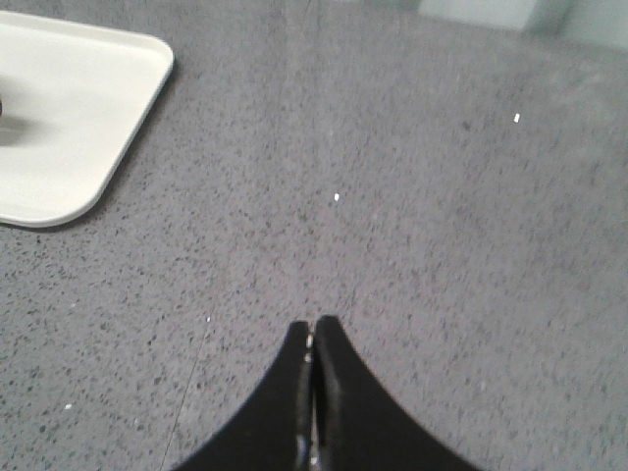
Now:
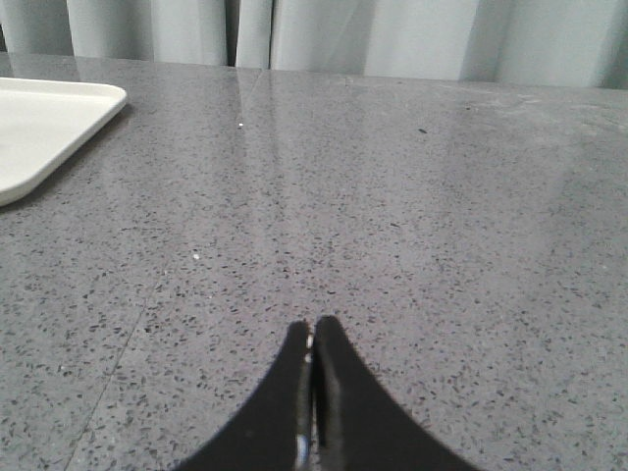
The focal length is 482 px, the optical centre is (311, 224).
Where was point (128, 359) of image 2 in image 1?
[185, 416]
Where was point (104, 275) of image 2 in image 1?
[163, 318]
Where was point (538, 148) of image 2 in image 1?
[577, 165]
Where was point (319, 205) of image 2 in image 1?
[349, 239]
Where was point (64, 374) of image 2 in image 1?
[139, 426]
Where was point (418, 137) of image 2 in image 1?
[460, 137]
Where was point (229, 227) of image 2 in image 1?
[267, 262]
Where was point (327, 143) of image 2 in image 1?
[367, 141]
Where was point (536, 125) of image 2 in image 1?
[586, 123]
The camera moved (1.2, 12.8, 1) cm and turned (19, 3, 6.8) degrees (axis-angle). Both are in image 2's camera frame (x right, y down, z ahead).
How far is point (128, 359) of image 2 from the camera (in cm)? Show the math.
Same point in image 1: (185, 416)
Lens distortion: small
Without the rotation = (185, 416) rotated by (-19, -3, -6.8) degrees = (165, 665)
Parallax in y = 665 - 359 = 306 px
Pixels from centre = 665 - 224 = 441 px
Depth = (focal length × move down - pixels from centre × move ahead) / parallax = (482 × 12.8 - 441 × 1) / 306 = (6169.6 - 441) / 306 = 5728.6 / 306 = 18.7 cm
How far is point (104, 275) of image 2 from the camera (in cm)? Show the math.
Same point in image 1: (163, 318)
Lens distortion: small
Without the rotation = (163, 318) rotated by (-19, -3, -6.8) degrees = (136, 529)
Parallax in y = 529 - 275 = 254 px
Pixels from centre = 529 - 224 = 305 px
Depth = (focal length × move down - pixels from centre × move ahead) / parallax = (482 × 12.8 - 305 × 1) / 254 = (6169.6 - 305) / 254 = 5864.6 / 254 = 23.1 cm
